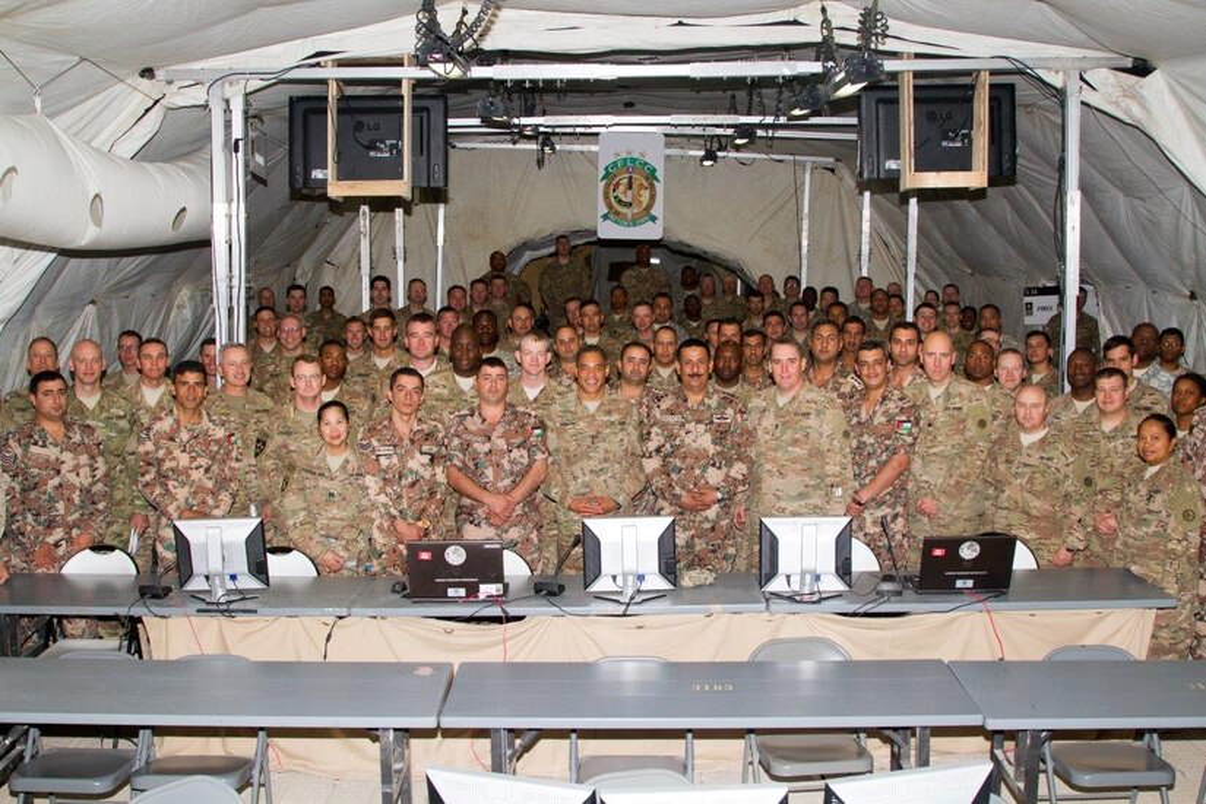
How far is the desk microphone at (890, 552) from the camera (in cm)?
458.2
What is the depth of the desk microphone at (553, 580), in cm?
451.4
